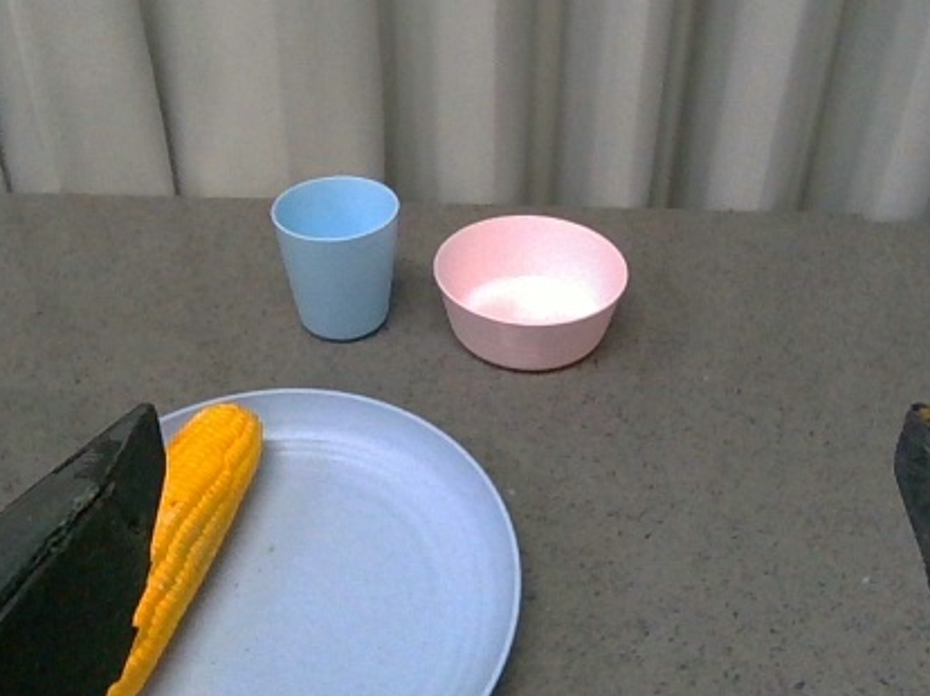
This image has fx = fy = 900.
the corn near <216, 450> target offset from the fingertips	0.115 metres left, 0.237 metres down, 0.240 metres forward
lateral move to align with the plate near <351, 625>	0.047 metres left
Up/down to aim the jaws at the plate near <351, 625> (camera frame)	down
